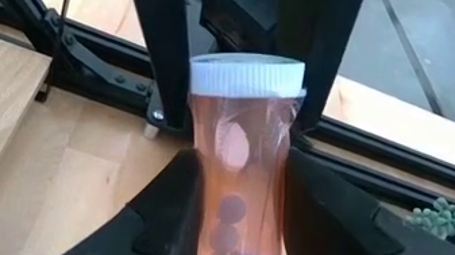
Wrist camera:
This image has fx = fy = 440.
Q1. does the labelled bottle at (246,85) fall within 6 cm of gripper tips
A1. Yes.

